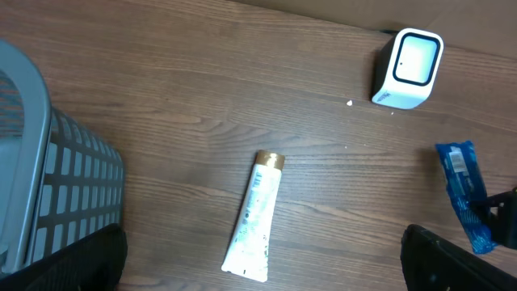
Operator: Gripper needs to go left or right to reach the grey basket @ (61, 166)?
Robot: Left.
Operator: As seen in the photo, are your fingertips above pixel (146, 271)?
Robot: Yes.
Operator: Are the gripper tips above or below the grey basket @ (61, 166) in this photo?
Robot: Below.
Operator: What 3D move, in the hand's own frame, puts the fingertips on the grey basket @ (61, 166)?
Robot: Left 183 millimeters / down 50 millimeters / forward 137 millimeters.
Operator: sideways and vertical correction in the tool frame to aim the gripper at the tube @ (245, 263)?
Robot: Left 24 millimeters / down 292 millimeters.
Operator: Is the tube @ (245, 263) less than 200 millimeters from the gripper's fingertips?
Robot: No.
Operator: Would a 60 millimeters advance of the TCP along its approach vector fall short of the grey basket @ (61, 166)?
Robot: Yes.
